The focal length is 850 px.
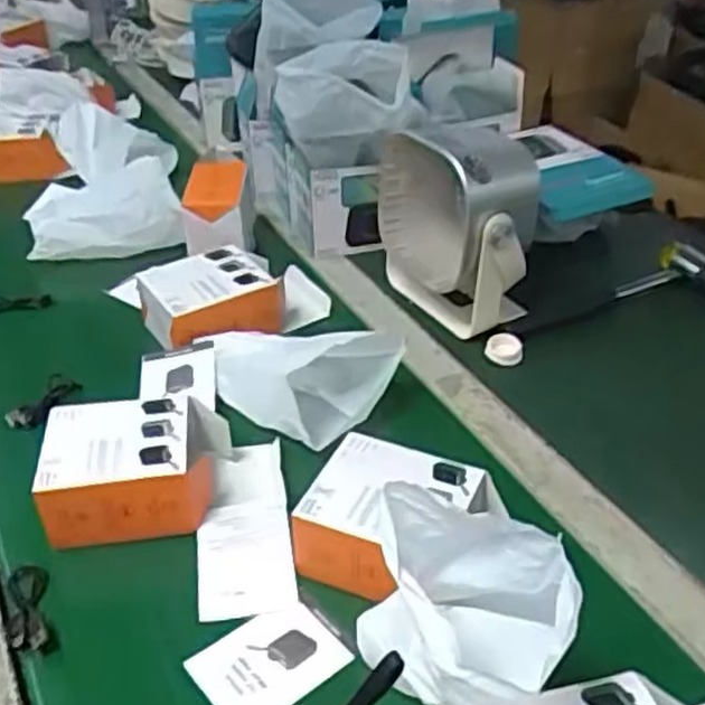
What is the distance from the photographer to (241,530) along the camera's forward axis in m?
0.658

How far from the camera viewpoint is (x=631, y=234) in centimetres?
101.6

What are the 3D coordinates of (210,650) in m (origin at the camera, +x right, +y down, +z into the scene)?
(-0.096, 0.203, 0.571)

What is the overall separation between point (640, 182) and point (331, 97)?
1.206 ft

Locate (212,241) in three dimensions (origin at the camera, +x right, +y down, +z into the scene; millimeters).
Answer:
(-160, -127, 971)

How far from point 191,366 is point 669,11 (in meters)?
1.923

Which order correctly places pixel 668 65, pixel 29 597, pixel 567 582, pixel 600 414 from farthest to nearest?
pixel 668 65, pixel 600 414, pixel 29 597, pixel 567 582

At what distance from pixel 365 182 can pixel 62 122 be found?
20.99 inches

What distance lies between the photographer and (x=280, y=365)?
28.90 inches

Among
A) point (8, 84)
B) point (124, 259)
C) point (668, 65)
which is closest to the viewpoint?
point (124, 259)

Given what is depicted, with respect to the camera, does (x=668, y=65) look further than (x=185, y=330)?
Yes

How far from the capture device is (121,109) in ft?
4.798

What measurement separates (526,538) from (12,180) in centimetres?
103.2

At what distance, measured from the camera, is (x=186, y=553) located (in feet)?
2.141

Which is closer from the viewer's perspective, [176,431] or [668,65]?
[176,431]

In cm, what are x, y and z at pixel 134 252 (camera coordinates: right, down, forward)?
(-26.1, -12.0, 101.8)

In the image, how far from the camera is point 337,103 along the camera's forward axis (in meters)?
0.888

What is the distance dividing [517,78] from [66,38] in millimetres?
1149

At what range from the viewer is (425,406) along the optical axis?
78.4cm

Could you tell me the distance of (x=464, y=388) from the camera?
0.803 metres

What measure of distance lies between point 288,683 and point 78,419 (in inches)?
10.84

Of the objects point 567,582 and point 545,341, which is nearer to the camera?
point 567,582

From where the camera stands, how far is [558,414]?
80.7cm
